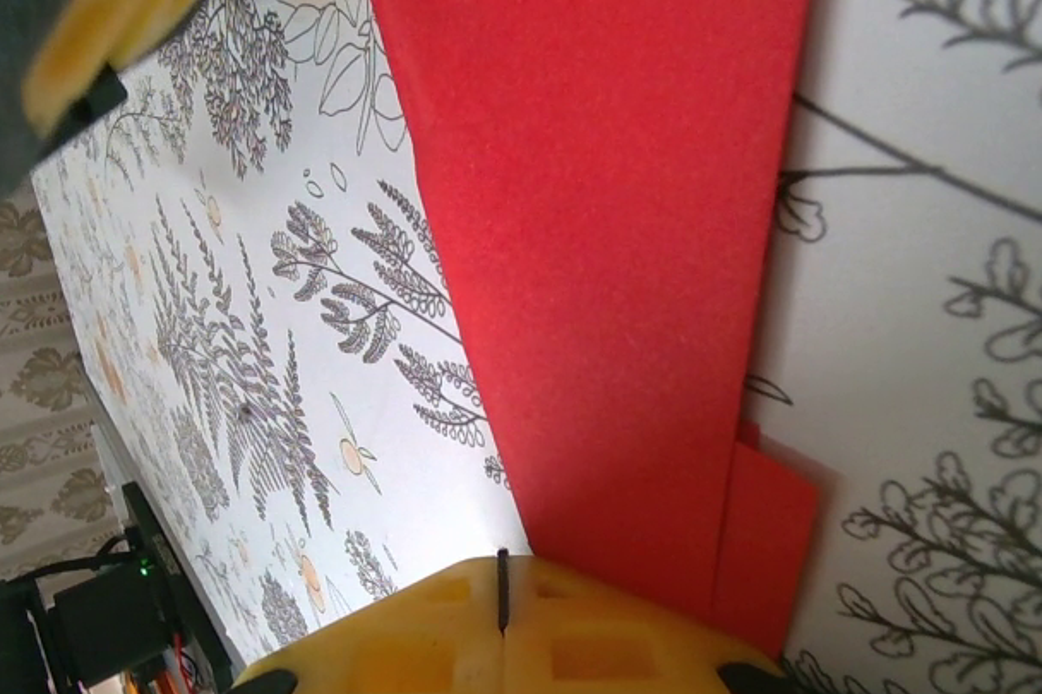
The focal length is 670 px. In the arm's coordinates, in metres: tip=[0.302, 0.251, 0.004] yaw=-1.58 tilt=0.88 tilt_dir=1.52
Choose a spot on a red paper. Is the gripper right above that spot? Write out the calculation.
Red paper: pixel (593, 74)
Going straight down, the gripper lands at: (527, 577)
Error right in the image ≈ 0.011 m
Error up in the image ≈ 0.068 m
Image right, in the arm's axes = (cos(yaw), sin(yaw)) = (cos(-1.58), sin(-1.58)) = (-0.009, -1.000)
Image up, in the arm's axes = (-sin(yaw), cos(yaw)) = (1.000, -0.009)
Move = error right × image right + error up × image up = 0.011 × (-0.009, -1.000) + 0.068 × (1.000, -0.009) = (0.068, -0.012) m
New position = tip + move = (0.302, 0.251) + (0.068, -0.012) = (0.370, 0.239) m
Distance to move = √(0.068² + (-0.012)²) = 0.069 m
Lined up (within 0.02 m)? 0.069 ≥ 0.02, so no
